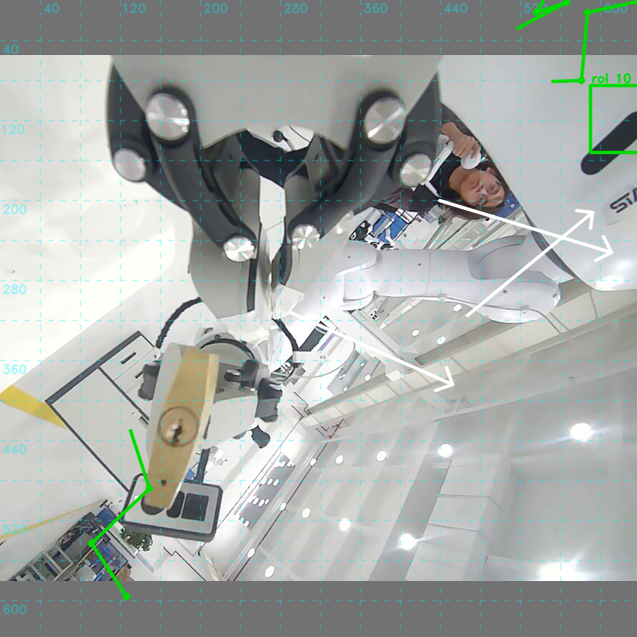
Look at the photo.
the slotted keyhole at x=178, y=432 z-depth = 12 centimeters.
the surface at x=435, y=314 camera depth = 635 centimeters.
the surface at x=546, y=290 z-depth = 48 centimeters.
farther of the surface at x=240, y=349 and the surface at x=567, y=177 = The surface at x=567, y=177.
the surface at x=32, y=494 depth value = 256 centimeters.
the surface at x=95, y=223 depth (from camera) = 35 centimeters.
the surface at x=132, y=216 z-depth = 40 centimeters.
